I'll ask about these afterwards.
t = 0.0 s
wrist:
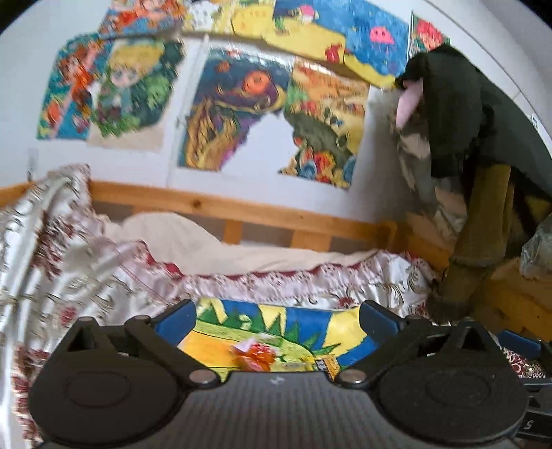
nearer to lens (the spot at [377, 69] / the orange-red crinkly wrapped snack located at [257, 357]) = orange-red crinkly wrapped snack located at [257, 357]
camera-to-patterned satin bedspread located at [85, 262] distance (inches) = 16
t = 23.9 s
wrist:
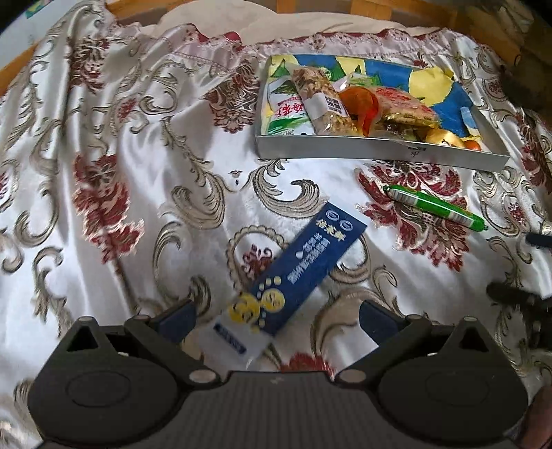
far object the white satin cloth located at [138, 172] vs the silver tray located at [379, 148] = silver tray
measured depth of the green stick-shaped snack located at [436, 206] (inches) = 10
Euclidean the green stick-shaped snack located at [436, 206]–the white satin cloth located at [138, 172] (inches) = 12
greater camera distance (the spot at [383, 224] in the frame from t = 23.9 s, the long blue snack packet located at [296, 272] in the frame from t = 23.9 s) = spot at [383, 224] in the frame from t = 23.9 s
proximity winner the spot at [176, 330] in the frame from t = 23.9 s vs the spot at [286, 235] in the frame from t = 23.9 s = spot at [176, 330] in the frame from t = 23.9 s
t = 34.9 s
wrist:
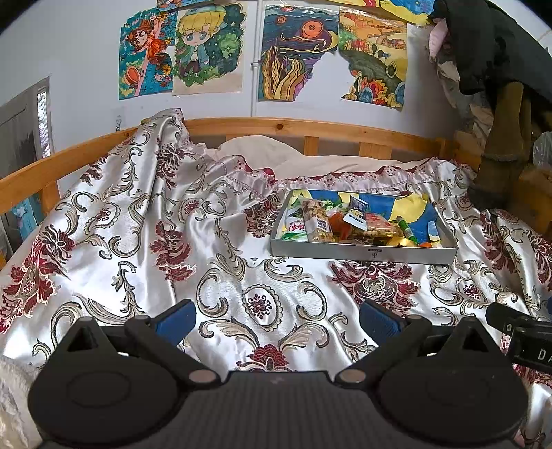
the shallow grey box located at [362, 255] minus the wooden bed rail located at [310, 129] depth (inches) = -14
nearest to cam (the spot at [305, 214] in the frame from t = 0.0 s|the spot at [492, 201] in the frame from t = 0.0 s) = spot at [492, 201] in the frame from t = 0.0 s
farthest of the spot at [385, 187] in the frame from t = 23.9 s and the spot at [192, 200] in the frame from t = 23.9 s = spot at [385, 187] in the frame from t = 23.9 s
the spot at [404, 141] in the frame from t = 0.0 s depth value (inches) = 24
